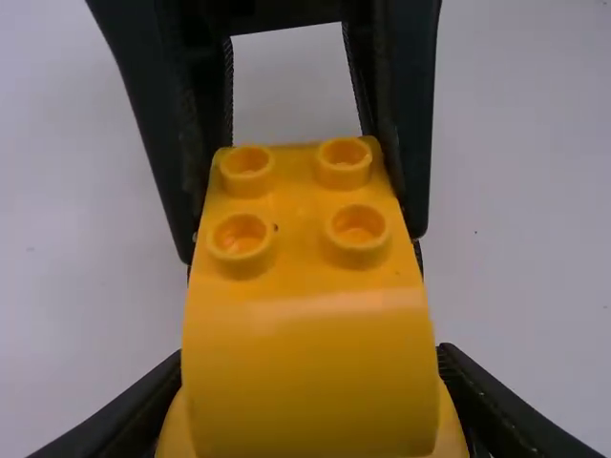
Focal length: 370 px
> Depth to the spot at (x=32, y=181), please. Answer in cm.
15.9 centimeters.
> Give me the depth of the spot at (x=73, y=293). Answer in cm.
12.4 centimeters.
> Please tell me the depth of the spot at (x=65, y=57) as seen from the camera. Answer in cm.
22.7 centimeters.
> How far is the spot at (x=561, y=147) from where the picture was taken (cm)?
15.7 centimeters.
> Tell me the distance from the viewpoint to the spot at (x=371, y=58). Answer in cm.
9.1 centimeters.
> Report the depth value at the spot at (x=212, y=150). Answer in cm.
8.2 centimeters.
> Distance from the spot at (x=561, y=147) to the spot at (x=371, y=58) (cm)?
11.3 centimeters.
